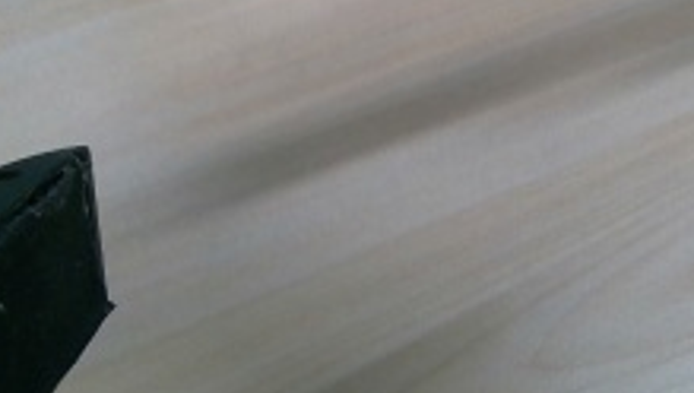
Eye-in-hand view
Input: Looking from the camera, how much further away is the surface at (486, 328) than the surface at (36, 375)?
a: 2.2 in b: 5.0 in c: 3.3 in d: 7.7 in
Output: c
Input: What distance is the surface at (654, 340) from the camera at?
a: 3.1 in b: 6.5 in c: 0.7 in d: 1.5 in
Output: b
Input: From this vantage point, how far off is the surface at (438, 160)?
a: 4.4 in b: 6.8 in
Output: b
Input: Which is farther out, the surface at (638, 26) or the surface at (14, 258)?
a: the surface at (638, 26) b: the surface at (14, 258)
Output: a
Input: Can you tell how far the surface at (312, 26) is from the camera?
a: 0.9 in b: 1.8 in c: 7.1 in d: 3.6 in
Output: c
